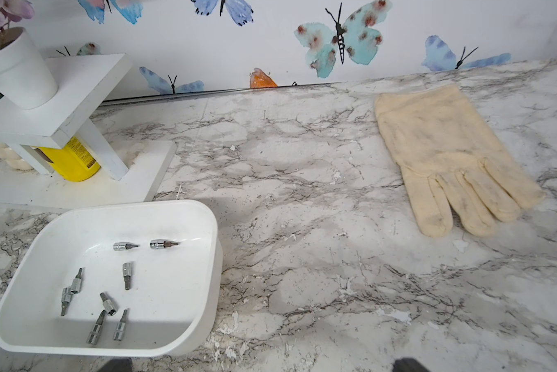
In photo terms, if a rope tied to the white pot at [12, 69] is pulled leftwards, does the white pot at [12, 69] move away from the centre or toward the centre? away from the centre
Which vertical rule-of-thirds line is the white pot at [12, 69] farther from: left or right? right
